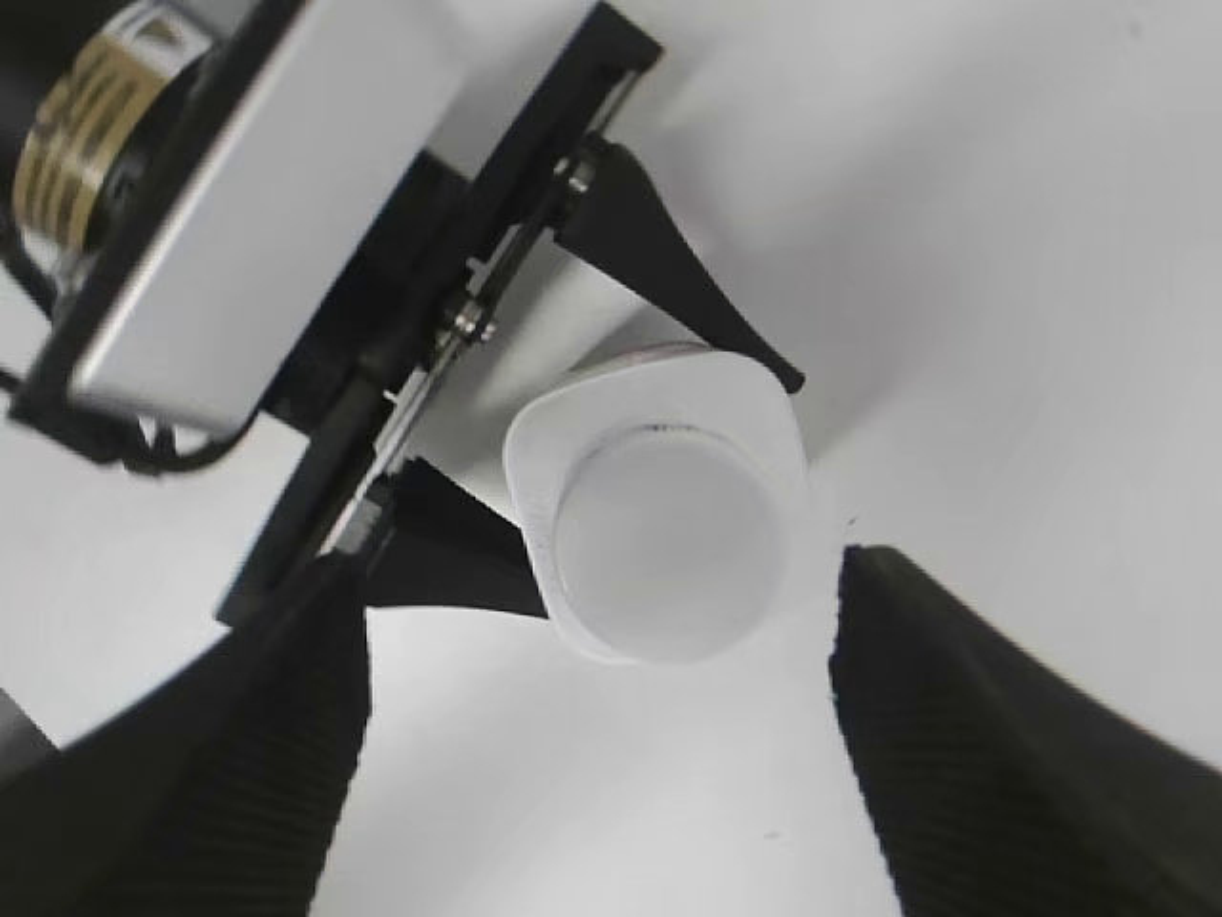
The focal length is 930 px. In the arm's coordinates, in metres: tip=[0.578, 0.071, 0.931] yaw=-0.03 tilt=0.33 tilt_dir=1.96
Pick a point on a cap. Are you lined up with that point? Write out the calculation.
Cap: pixel (667, 541)
Going straight down, the gripper lands at: (629, 554)
Error right in the picture ≈ 0.007 m
Error up in the picture ≈ 0.002 m
Picture right, in the arm's axes = (cos(yaw), sin(yaw)) = (cos(-0.03), sin(-0.03)) = (1.000, -0.030)
Picture up, in the arm's axes = (-sin(yaw), cos(yaw)) = (0.030, 1.000)
Move = error right · picture right + error up · picture up = 0.007 · (1.000, -0.030) + 0.002 · (0.030, 1.000) = (0.007, 0.002) m
Goal = tip + move = (0.578, 0.071) + (0.007, 0.002) = (0.585, 0.073) m
Distance to move = √(0.007² + 0.002²) = 0.007 m
Lined up (within 0.02 m)? 0.007 < 0.02, so yes
